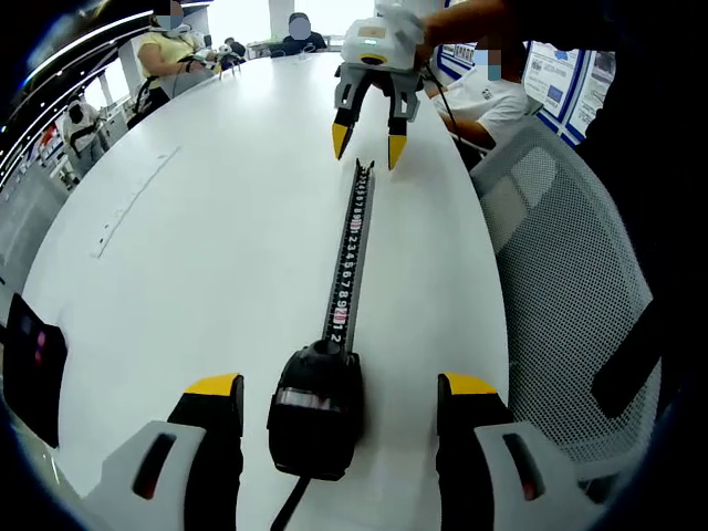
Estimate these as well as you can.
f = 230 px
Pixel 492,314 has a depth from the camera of 21.3 cm.
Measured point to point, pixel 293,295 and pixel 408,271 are 11.7 cm apart.
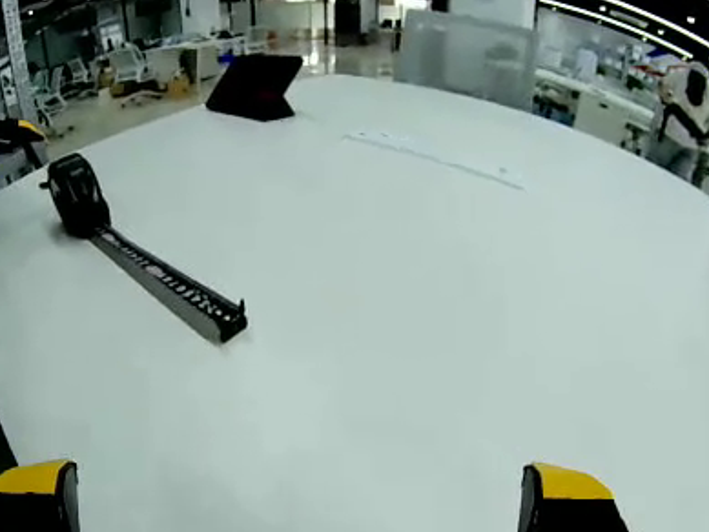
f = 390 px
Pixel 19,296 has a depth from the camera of 26.2 cm.
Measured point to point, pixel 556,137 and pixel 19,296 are 93.9 cm apart.
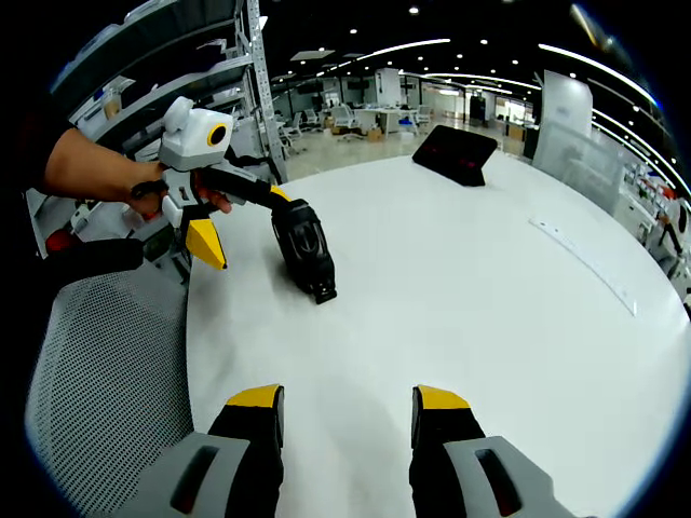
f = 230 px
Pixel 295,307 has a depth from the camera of 24.1 cm.
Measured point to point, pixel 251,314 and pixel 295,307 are 5.3 cm apart.
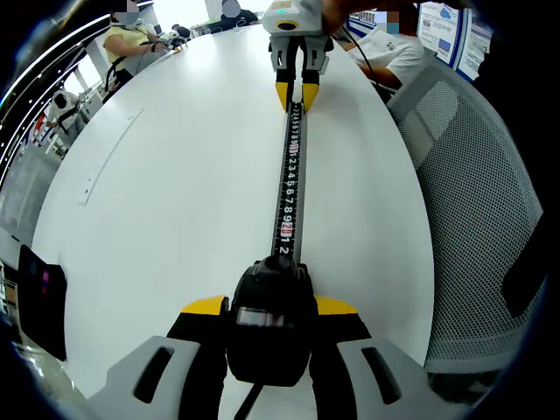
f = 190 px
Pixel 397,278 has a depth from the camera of 15.5 cm.
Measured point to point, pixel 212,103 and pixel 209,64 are 34.1 cm apart.
